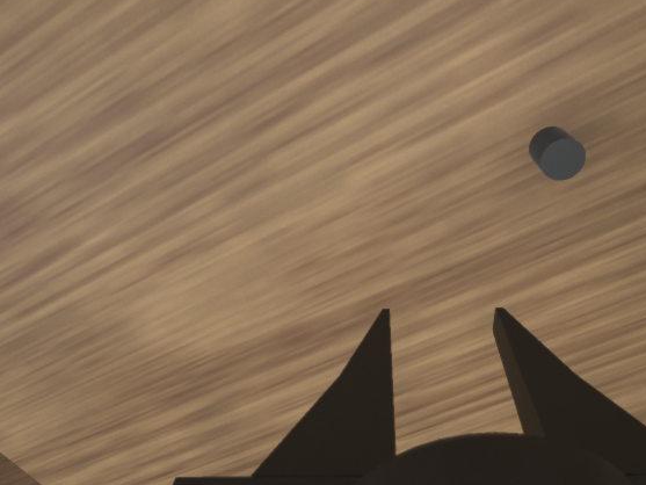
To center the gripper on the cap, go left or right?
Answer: right
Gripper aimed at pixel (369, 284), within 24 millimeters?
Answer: no
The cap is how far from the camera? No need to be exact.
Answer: 191 millimeters
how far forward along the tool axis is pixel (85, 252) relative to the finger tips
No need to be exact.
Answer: 81 millimeters
